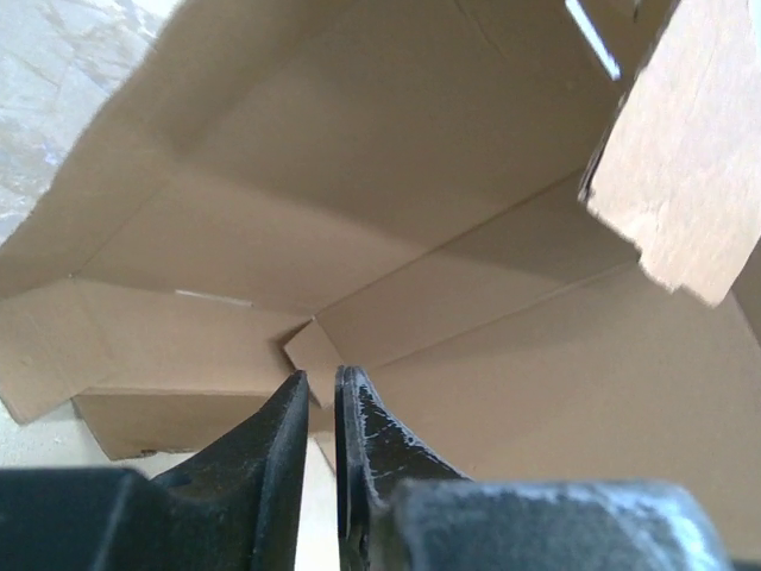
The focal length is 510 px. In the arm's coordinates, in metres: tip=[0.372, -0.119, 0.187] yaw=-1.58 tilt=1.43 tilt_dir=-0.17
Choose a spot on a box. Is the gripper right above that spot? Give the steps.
Box: pixel (378, 184)
Spot straight below the gripper: (71, 456)
Offset right in the image ≈ 0.056 m
Offset up in the image ≈ 0.122 m
Image right, in the arm's axes = (cos(yaw), sin(yaw)) = (cos(-1.58), sin(-1.58)) = (-0.009, -1.000)
Image up, in the arm's axes = (-sin(yaw), cos(yaw)) = (1.000, -0.009)
Move = offset right × image right + offset up × image up = 0.056 × (-0.009, -1.000) + 0.122 × (1.000, -0.009) = (0.121, -0.057) m
New position = tip + move = (0.372, -0.119) + (0.121, -0.057) = (0.493, -0.176) m
Length of the move = √(0.121² + (-0.057)²) = 0.134 m
Lined up (within 0.02 m)? 0.134 ≥ 0.02, so no
